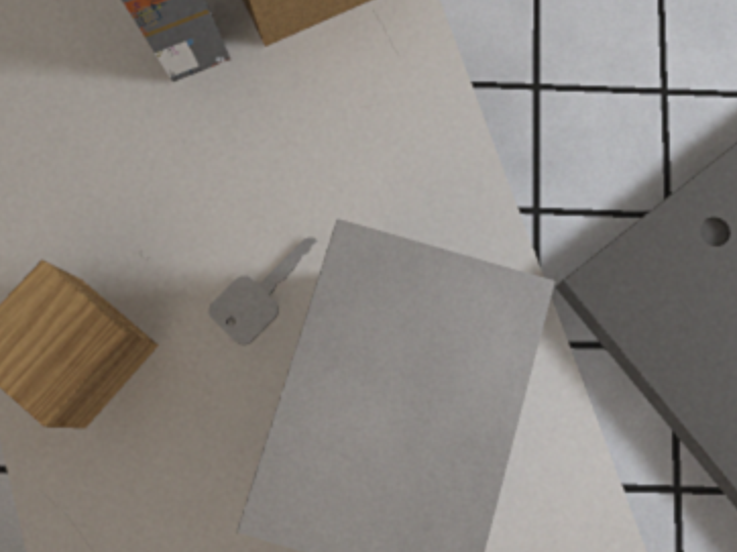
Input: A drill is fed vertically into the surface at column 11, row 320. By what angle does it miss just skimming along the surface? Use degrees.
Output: 90
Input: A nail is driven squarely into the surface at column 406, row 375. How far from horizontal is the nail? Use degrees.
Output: 90
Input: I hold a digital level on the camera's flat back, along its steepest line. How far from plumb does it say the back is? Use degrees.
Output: 79
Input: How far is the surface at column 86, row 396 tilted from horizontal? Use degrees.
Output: 89
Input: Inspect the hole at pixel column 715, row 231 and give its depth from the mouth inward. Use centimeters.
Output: 0.4
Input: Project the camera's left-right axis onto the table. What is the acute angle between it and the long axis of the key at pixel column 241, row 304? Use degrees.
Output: 46
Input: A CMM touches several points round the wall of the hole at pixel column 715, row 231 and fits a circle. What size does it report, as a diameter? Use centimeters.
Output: 1.2
